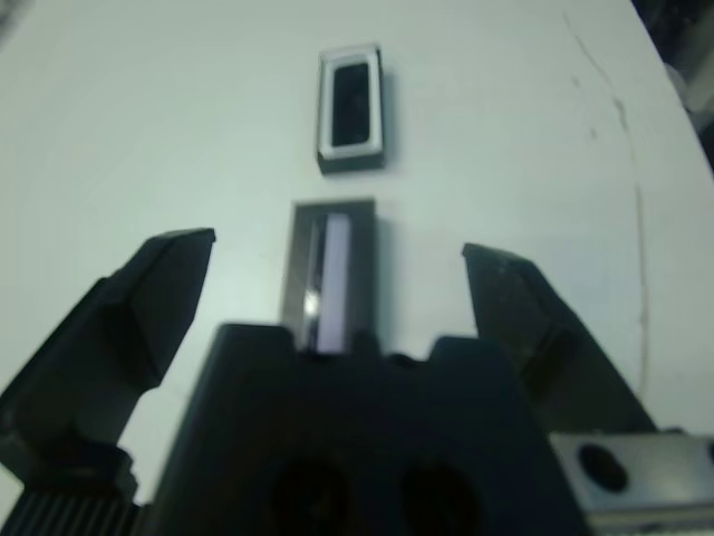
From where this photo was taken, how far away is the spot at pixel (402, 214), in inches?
Looks like 8.9 in.
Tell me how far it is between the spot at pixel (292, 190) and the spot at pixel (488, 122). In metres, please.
It comes to 0.153 m.
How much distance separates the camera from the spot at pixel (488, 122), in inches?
Somewhere near 9.5 in.
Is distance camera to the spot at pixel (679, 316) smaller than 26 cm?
Yes.
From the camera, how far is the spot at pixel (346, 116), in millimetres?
Estimated at 244 mm.
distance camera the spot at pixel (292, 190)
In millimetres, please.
253 mm or so.
